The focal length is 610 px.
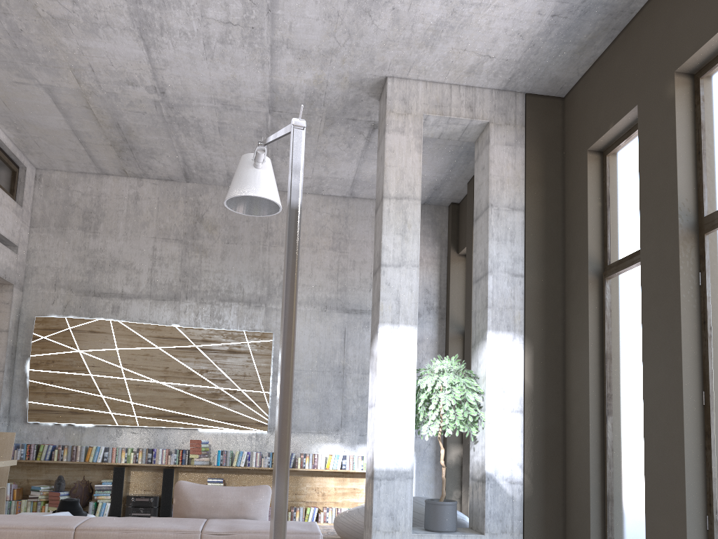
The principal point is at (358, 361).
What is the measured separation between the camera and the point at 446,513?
6227mm

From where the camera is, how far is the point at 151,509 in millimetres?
8670

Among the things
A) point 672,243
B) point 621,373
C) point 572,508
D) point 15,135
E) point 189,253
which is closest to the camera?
point 672,243

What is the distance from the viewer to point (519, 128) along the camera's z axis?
672cm

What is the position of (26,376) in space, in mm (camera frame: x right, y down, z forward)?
(-4817, 207, 8921)

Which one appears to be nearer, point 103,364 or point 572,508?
point 572,508

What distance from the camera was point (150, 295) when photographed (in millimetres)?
9303

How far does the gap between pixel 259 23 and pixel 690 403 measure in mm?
5046

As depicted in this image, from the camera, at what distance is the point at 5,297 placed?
8.70m

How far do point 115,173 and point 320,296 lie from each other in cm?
362

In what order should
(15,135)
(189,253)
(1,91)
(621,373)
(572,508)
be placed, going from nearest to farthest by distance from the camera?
(621,373), (572,508), (1,91), (15,135), (189,253)

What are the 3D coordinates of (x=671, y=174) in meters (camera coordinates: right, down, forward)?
(2.47, -1.48, 4.86)

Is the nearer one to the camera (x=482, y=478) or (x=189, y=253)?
(x=482, y=478)

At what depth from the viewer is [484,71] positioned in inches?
253

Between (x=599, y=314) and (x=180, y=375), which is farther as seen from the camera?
(x=180, y=375)

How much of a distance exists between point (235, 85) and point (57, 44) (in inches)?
70.9

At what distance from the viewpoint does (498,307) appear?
254 inches

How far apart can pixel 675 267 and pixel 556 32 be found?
2.64 m

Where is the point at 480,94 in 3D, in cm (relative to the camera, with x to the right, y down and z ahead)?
(133, -292, 671)

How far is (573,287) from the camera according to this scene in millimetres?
6380

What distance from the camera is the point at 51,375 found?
344 inches

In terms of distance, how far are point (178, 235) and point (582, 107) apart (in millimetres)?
5995

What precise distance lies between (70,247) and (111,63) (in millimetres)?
3487
